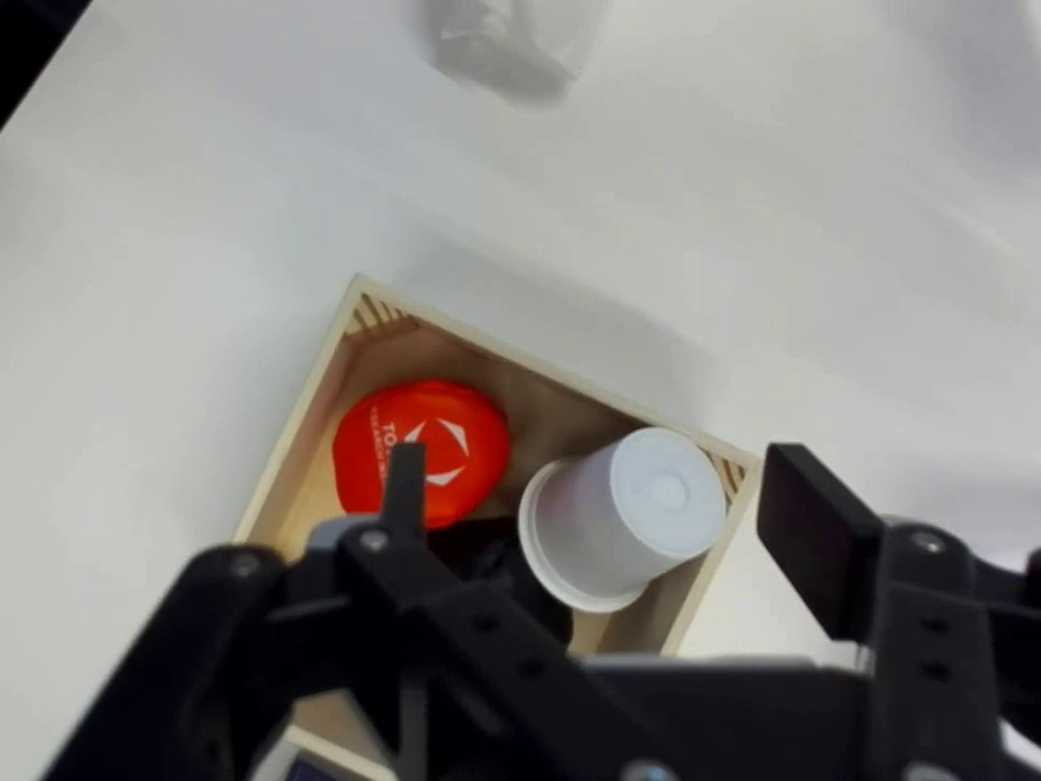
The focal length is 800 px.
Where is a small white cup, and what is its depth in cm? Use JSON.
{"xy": [626, 516], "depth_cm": 20.3}
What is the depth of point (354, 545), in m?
0.12
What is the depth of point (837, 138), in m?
0.29
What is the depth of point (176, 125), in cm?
29.7
